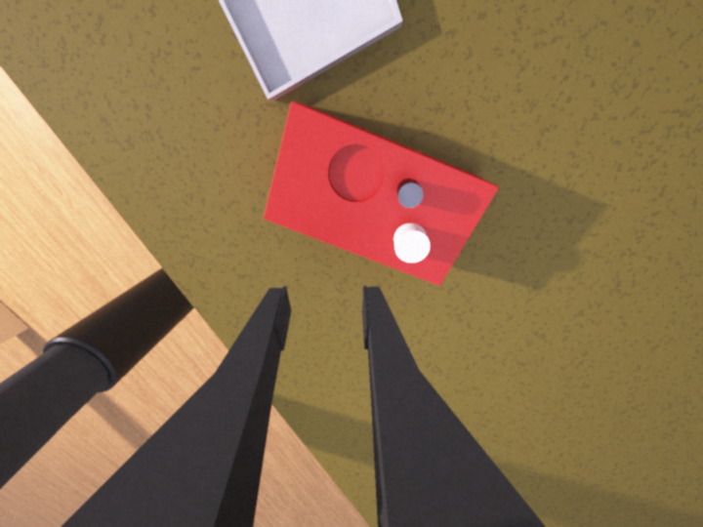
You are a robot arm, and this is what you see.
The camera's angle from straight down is 26 deg.
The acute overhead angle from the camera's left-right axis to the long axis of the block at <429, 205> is 20 deg.
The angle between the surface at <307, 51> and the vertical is 90 deg.
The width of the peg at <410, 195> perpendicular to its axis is 16mm.
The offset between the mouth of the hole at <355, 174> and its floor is 5mm.
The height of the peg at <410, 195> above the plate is 18mm.
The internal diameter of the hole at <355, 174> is 39mm.
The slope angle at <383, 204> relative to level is 0 deg.
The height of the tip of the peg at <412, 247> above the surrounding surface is 17mm.
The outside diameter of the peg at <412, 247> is 24mm.
